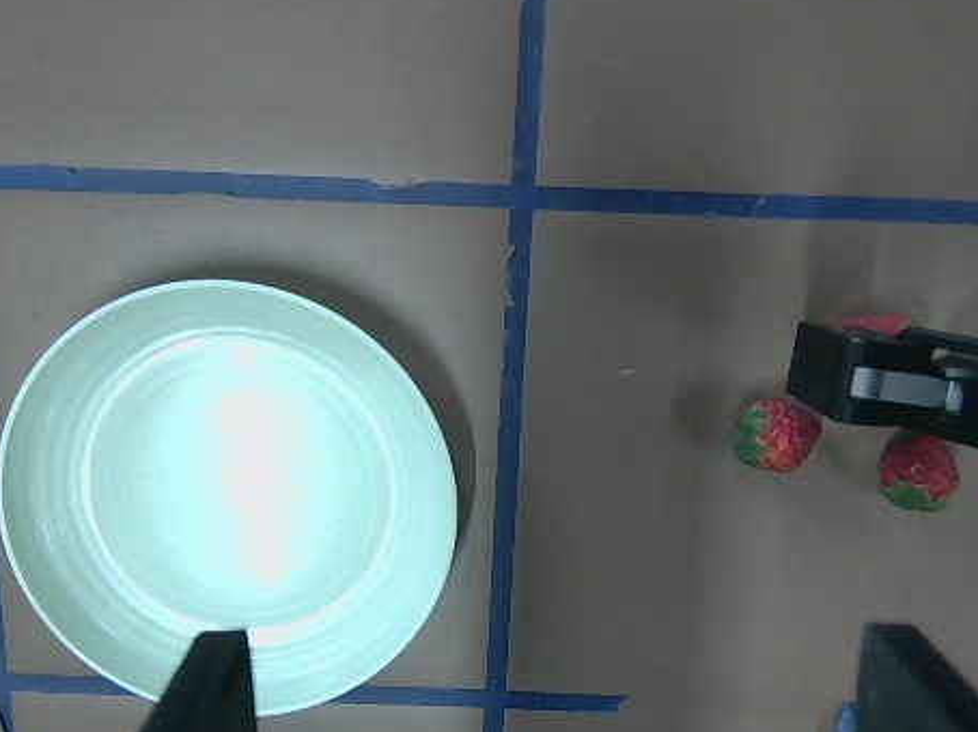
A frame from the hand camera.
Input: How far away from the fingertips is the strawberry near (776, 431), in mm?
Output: About 285 mm
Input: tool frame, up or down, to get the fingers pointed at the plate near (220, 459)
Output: Down
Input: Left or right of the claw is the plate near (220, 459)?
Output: Left
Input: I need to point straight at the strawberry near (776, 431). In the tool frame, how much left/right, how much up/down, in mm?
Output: Right by 106 mm / down by 24 mm
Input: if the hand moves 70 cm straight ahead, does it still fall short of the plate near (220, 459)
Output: No
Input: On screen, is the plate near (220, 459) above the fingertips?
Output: Yes
